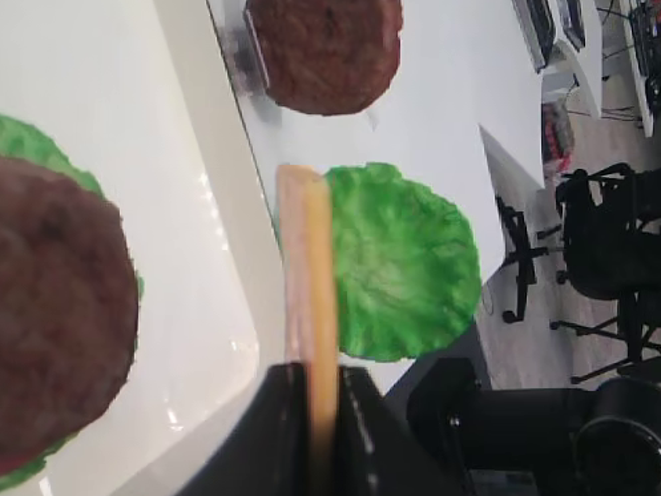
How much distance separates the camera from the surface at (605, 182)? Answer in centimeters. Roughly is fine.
Its depth is about 281 cm.

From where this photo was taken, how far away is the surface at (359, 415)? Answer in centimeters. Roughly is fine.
10 cm from the camera.

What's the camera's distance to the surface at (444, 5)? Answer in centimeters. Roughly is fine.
Roughly 67 cm from the viewpoint.

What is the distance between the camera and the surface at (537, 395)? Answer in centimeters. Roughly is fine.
I'd estimate 50 cm.

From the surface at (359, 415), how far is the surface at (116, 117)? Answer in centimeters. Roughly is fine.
The distance is about 22 cm.

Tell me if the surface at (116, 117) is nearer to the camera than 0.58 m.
Yes.

